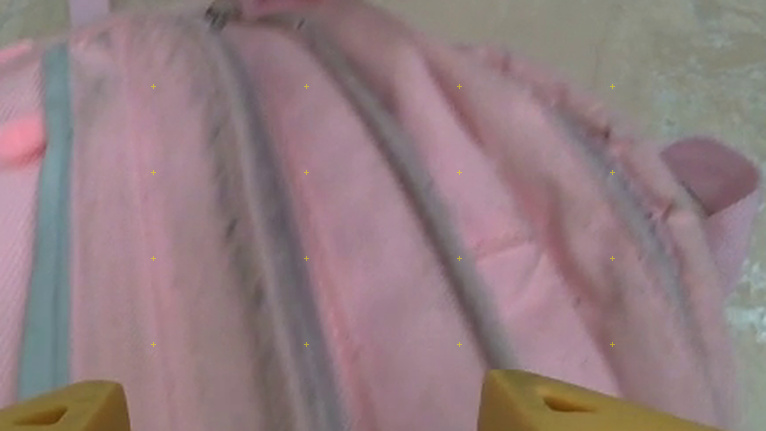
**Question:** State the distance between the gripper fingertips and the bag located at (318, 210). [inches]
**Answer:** 3 in

